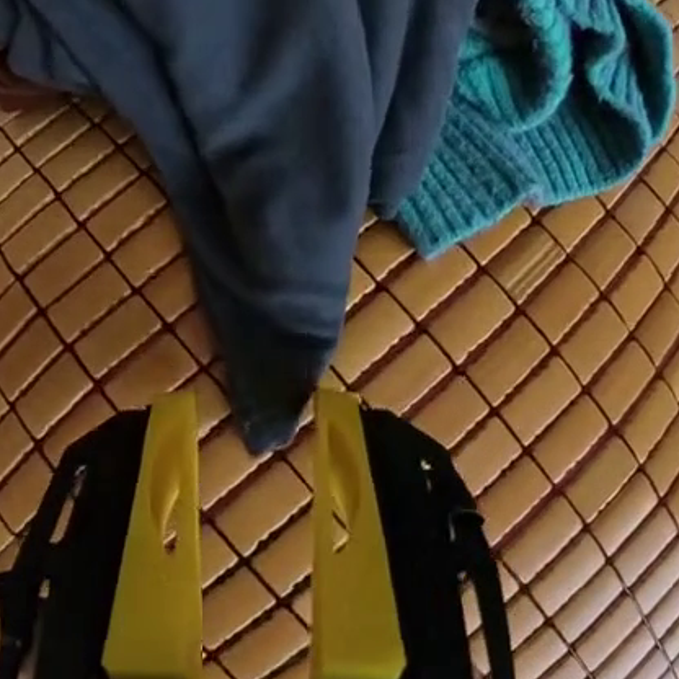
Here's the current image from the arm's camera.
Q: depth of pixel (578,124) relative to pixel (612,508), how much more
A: ~4.1 cm
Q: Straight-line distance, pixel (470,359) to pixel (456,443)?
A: ~3.8 cm
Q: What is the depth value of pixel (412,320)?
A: ~21.1 cm
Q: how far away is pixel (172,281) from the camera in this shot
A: ~20.7 cm
